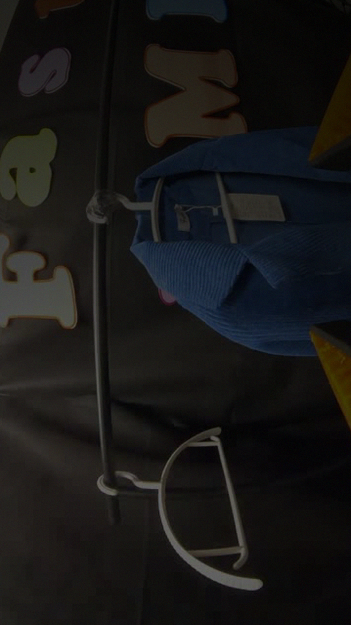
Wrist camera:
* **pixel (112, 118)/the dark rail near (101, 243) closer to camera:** the dark rail near (101, 243)
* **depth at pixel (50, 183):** 0.719 metres
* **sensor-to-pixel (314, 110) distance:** 0.657 metres
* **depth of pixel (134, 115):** 0.672 metres
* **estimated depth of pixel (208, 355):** 0.791 metres
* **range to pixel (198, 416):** 0.767 metres
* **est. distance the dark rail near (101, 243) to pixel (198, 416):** 0.566 metres
